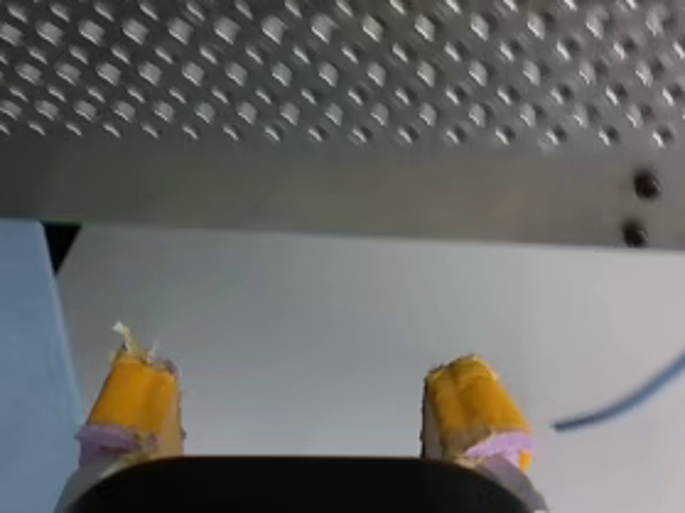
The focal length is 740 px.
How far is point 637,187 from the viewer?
0.32m

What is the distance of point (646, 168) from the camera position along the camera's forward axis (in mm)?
319

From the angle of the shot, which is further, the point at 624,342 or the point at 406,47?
the point at 624,342

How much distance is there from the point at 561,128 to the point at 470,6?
0.07 meters

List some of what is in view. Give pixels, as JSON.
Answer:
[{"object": "short blue strand", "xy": [676, 364]}]

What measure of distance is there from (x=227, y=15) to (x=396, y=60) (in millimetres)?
69

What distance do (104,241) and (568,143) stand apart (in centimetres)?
84.5

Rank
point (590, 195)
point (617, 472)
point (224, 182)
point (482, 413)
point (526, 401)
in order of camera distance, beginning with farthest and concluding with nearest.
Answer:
point (526, 401), point (617, 472), point (224, 182), point (590, 195), point (482, 413)

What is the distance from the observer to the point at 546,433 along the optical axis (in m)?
0.78

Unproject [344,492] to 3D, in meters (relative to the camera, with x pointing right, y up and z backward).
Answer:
(0.000, -0.029, -0.089)

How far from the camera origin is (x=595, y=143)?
0.31 meters

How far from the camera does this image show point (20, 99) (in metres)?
0.34

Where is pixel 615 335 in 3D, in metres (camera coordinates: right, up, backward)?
(0.306, -0.089, -0.857)

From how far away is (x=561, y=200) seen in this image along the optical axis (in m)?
0.34

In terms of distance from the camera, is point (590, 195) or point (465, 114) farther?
point (590, 195)

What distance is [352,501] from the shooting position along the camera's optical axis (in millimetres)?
88

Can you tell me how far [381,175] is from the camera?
344mm

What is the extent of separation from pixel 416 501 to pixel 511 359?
0.79 metres
